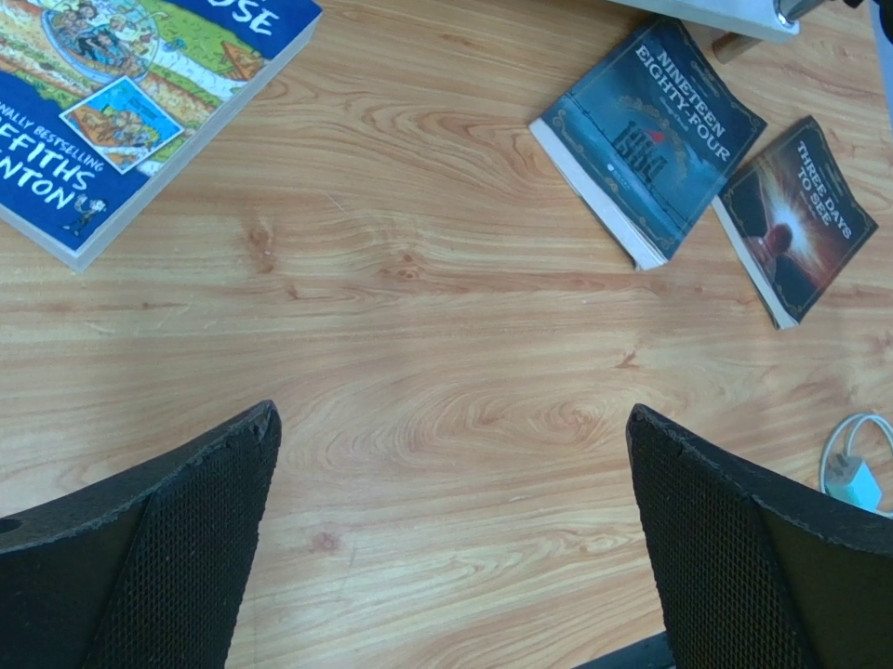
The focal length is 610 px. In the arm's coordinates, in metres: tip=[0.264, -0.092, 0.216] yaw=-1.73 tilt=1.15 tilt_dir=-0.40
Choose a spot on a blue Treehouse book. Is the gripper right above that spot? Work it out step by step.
Blue Treehouse book: pixel (56, 100)
Spot straight below the gripper: (272, 442)
Error right in the image: about -0.118 m
Error up in the image: about 0.152 m
Image right, in the arm's axes = (cos(yaw), sin(yaw)) = (cos(-1.73), sin(-1.73)) = (-0.159, -0.987)
Image up, in the arm's axes = (-sin(yaw), cos(yaw)) = (0.987, -0.159)
Move = error right * image right + error up * image up = -0.118 * (-0.159, -0.987) + 0.152 * (0.987, -0.159) = (0.169, 0.092) m
Goal = tip + move = (0.264, -0.092) + (0.169, 0.092) = (0.433, 0.000) m
Length of the move = sqrt(0.169^2 + 0.092^2) = 0.192 m
Lined up (within 0.02 m)? 0.192 >= 0.02, so no
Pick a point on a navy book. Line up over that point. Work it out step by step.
Navy book: pixel (646, 133)
Spot straight below the gripper: (272, 442)
Error right in the image: about 0.270 m
Error up in the image: about 0.253 m
Image right, in the arm's axes = (cos(yaw), sin(yaw)) = (cos(-1.73), sin(-1.73)) = (-0.159, -0.987)
Image up, in the arm's axes = (-sin(yaw), cos(yaw)) = (0.987, -0.159)
Move = error right * image right + error up * image up = 0.270 * (-0.159, -0.987) + 0.253 * (0.987, -0.159) = (0.207, -0.307) m
Goal = tip + move = (0.264, -0.092) + (0.207, -0.307) = (0.471, -0.399) m
Length of the move = sqrt(0.207^2 + (-0.307)^2) = 0.370 m
Lined up before the move (within 0.02 m)? 0.370 >= 0.02, so no
